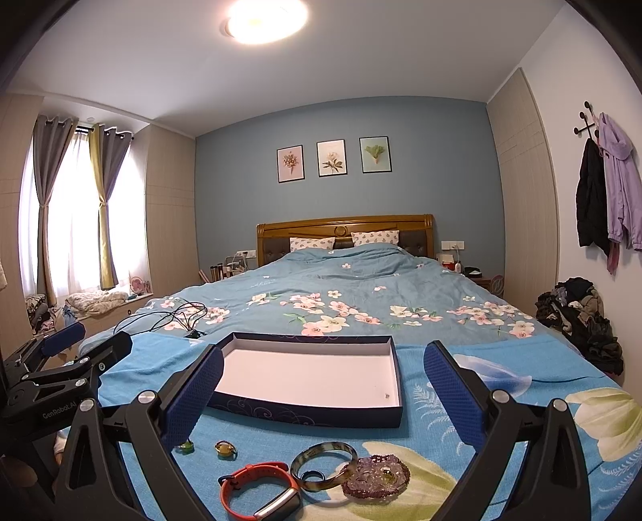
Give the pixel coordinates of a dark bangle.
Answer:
(323, 469)

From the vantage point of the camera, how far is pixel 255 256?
269.3 cm

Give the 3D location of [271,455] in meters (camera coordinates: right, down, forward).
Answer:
(-0.051, 0.178, 0.195)

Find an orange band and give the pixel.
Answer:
(257, 491)

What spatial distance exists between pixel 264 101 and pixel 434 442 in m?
2.916

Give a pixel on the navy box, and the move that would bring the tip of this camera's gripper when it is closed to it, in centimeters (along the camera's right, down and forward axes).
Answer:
[309,413], offset (-1.5, 11.0, 10.9)

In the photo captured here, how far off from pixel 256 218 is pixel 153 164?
140.1 cm

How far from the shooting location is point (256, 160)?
8.267 ft

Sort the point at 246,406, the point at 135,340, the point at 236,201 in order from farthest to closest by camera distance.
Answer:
the point at 236,201 > the point at 135,340 > the point at 246,406

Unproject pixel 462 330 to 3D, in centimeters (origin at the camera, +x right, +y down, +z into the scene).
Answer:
(41.0, 15.5, 62.6)

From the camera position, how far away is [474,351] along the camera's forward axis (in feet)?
1.168

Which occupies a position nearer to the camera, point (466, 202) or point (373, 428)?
point (373, 428)

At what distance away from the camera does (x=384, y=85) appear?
187.3cm

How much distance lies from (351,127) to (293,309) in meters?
2.256

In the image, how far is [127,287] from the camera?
2.041 metres

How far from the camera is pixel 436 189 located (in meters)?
2.164

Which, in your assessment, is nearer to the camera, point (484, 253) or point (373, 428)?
point (373, 428)

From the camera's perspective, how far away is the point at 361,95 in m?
2.090

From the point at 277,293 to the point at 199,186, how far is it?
251.9 centimetres

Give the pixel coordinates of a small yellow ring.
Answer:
[226, 449]

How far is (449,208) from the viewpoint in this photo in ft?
7.114
